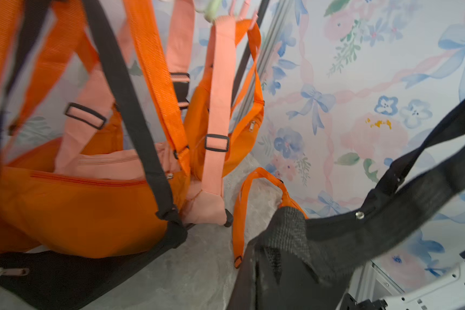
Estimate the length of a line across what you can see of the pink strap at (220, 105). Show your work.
Physical span ≈ 3.8 cm
Edge pixels: (209, 104), (230, 106)
Span in pixels = √((230 - 209)² + (106 - 104)²) = 21 px
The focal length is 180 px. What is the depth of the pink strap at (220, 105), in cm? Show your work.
Depth = focal length · physical span / span in pixels = 180 · 3.8 / 21 = 32.6 cm
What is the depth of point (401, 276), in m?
0.625
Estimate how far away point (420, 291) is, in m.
0.379
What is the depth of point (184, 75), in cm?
31.1
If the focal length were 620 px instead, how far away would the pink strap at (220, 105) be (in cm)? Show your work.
Depth = focal length · physical span / span in pixels = 620 · 3.8 / 21 = 112.2 cm
